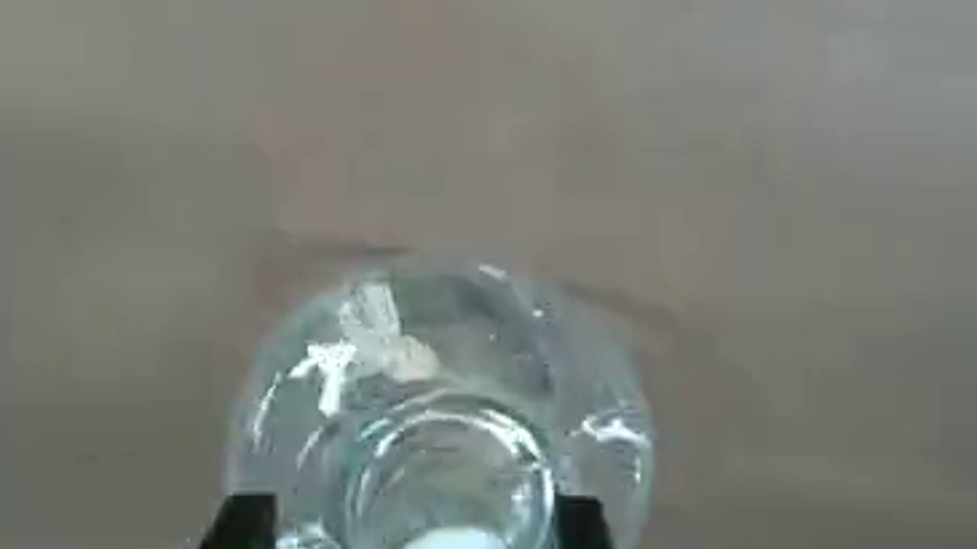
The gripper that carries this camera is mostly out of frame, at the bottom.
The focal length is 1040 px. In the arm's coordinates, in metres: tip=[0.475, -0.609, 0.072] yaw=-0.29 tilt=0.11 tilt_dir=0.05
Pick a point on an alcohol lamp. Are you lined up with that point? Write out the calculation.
Alcohol lamp: pixel (445, 461)
Spot straight below the gripper: (417, 547)
Error right in the picture ~ 0.005 m
Error up in the picture ~ 0.011 m
Picture right, in the arm's axes = (cos(yaw), sin(yaw)) = (cos(-0.29), sin(-0.29)) = (0.958, -0.286)
Picture up, in the arm's axes = (-sin(yaw), cos(yaw)) = (0.286, 0.958)
Move = error right * picture right + error up * picture up = 0.005 * (0.958, -0.286) + 0.011 * (0.286, 0.958) = (0.008, 0.009) m
Target = tip + move = (0.475, -0.609) + (0.008, 0.009) = (0.483, -0.600) m
Length of the move = sqrt(0.008**2 + 0.009**2) = 0.012 m
Lined up (within 0.02 m)? 0.012 < 0.02, so yes
